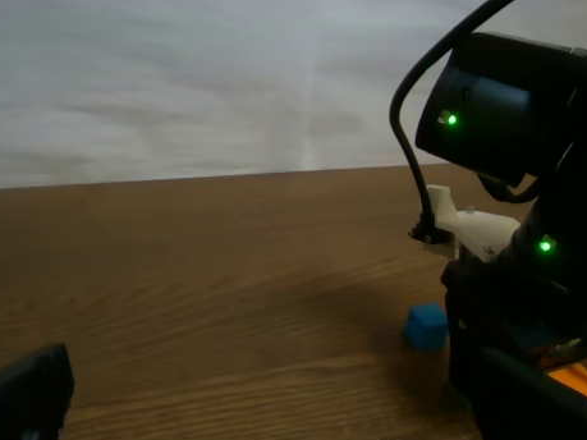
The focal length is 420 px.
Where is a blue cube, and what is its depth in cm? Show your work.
Location: (426, 322)
Edge pixels: (426, 303), (426, 349)
Size in the image = 349 − 303 = 46 px
Physical size ≈ 3.9 cm
Depth = focal length × physical size ÷ size in the image = 420 × 3.9 ÷ 46 = 35.6 cm
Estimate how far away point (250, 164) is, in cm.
66.6
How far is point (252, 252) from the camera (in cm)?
47.1
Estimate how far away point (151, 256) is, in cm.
45.1
